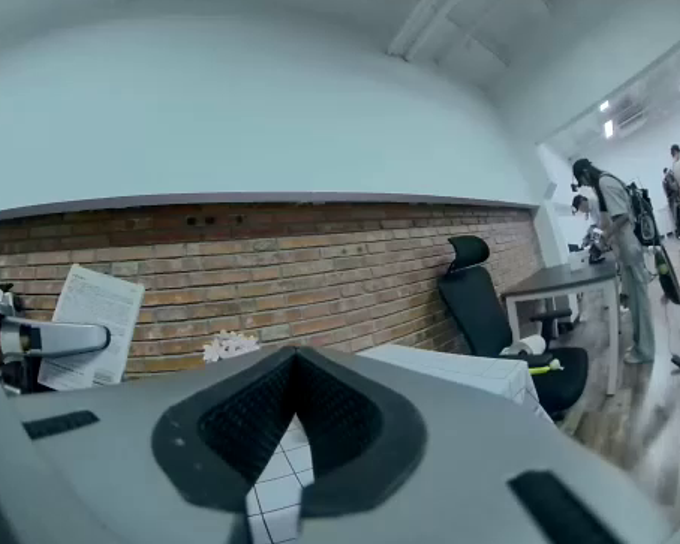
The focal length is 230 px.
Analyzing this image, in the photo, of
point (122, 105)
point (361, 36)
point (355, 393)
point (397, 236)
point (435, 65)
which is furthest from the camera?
point (435, 65)

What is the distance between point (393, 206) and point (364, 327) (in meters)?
0.675

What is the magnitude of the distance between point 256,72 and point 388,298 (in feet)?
4.359

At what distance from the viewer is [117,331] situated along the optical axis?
16.3 centimetres

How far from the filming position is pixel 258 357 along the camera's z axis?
0.094 m

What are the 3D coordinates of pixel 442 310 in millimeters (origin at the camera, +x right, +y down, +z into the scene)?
(587, 228, 1297)

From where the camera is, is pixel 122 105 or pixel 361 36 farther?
pixel 361 36

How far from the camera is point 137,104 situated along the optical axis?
53.9 centimetres

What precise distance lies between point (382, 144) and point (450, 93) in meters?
1.488

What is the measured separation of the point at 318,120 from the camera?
0.943 m

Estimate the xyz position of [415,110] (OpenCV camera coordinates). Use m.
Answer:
(0.584, -1.107, 1.364)

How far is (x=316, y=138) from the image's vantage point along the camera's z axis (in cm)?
91.9

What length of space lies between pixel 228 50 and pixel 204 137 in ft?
2.209

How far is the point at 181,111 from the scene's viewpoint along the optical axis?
2.087 feet

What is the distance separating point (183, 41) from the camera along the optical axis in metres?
0.647

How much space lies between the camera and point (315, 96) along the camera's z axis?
96.5 centimetres

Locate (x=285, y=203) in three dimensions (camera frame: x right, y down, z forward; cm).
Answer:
(-23.8, -30.6, 95.0)

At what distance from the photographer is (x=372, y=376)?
0.086 metres

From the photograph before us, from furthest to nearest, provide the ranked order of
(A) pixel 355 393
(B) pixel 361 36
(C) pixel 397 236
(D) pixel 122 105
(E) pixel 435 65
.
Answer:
(E) pixel 435 65, (B) pixel 361 36, (C) pixel 397 236, (D) pixel 122 105, (A) pixel 355 393

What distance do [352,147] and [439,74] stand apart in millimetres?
1919

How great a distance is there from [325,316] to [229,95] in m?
1.086

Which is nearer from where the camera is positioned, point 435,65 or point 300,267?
point 300,267
